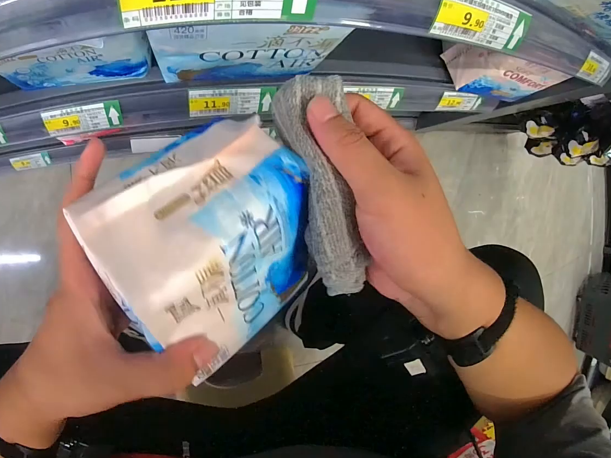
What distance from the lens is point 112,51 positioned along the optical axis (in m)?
0.210

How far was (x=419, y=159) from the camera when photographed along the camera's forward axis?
19.2 cm

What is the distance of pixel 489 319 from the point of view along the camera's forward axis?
0.664 feet

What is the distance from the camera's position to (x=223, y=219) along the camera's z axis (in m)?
0.154

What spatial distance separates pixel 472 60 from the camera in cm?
34.3

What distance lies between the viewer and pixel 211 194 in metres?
0.160

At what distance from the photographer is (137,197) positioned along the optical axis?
0.483 ft

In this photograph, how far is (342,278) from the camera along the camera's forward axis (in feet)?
0.618

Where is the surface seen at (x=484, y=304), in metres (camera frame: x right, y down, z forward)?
(0.119, 0.052, 0.195)

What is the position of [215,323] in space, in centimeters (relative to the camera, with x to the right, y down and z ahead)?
(-5.0, 5.5, 18.2)

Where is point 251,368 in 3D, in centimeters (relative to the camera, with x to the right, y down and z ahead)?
(-10.8, 31.3, 69.7)

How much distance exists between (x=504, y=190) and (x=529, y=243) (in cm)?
28.0

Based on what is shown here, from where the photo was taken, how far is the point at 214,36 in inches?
7.77

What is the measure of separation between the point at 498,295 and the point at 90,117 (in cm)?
40.4

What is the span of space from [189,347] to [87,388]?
6.6cm
